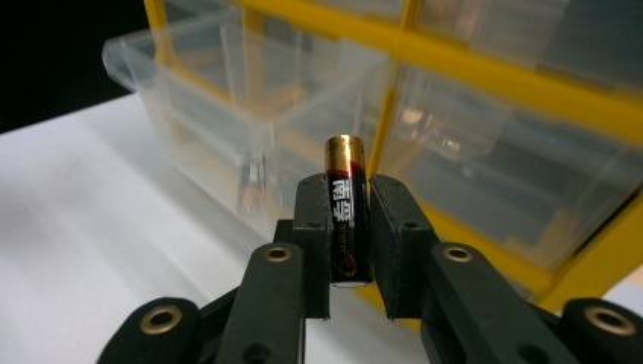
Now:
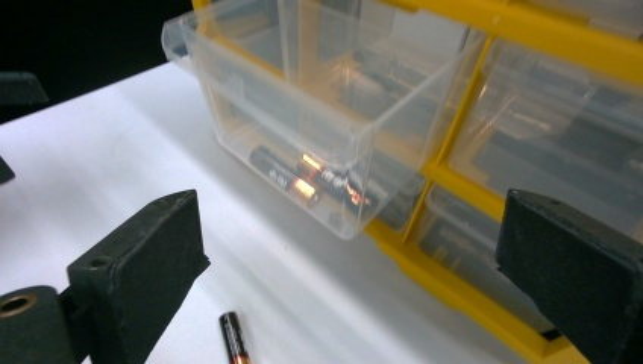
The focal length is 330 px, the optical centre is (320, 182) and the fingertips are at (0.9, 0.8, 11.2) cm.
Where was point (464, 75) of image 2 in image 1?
[374, 90]
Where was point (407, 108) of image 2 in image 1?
[317, 113]
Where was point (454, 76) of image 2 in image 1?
[363, 91]
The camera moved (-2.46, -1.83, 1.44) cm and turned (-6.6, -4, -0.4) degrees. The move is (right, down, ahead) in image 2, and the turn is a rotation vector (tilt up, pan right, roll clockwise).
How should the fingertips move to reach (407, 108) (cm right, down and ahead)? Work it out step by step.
Same point in image 1: (317, 113)
Lens distortion: small
With the camera's turn undone = (317, 113) rotated by (6.6, 4, 0.4) degrees = (341, 72)
Disparity in x = 341 - 407 = -66 px
Pixels from centre = 341 - 320 = 21 px
Depth = (focal length * move right - pixels from centre * move ahead) / disparity = (330 * (-2.46) - 21 * 1.44) / (-66) = (-811.8 - 30.24) / (-66) = -842.04 / (-66) = 12.8 cm
Right of the camera = (x - centre x) * depth / focal length = (407 - 320) * 12.8 / 330 = 3.4 cm
Down from the camera = (y - centre y) * depth / focal length = (108 - 182) * 12.8 / 330 = -2.9 cm
From the fingertips = (right, down, depth) - fingertips = (3.4, -2.9, 12.8) - (0.9, 0.8, 11.2) = (2.5, -3.7, 1.6) cm
Between the fingers? no
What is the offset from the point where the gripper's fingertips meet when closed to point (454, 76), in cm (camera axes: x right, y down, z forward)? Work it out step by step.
Same point in image 1: (363, 91)
Lens distortion: small
With the camera's turn undone = (363, 91) rotated by (6.6, 4, 0.4) degrees = (390, 48)
Disparity in x = 390 - 454 = -64 px
Pixels from centre = 390 - 320 = 70 px
Depth = (focal length * move right - pixels from centre * move ahead) / disparity = (330 * (-2.46) - 70 * 1.44) / (-64) = (-811.8 - 100.8) / (-64) = -912.6 / (-64) = 14.3 cm
Right of the camera = (x - centre x) * depth / focal length = (454 - 320) * 14.3 / 330 = 5.8 cm
Down from the camera = (y - centre y) * depth / focal length = (76 - 182) * 14.3 / 330 = -4.6 cm
From the fingertips = (right, down, depth) - fingertips = (5.8, -4.6, 14.3) - (0.9, 0.8, 11.2) = (4.9, -5.4, 3.1) cm
Between the fingers? no
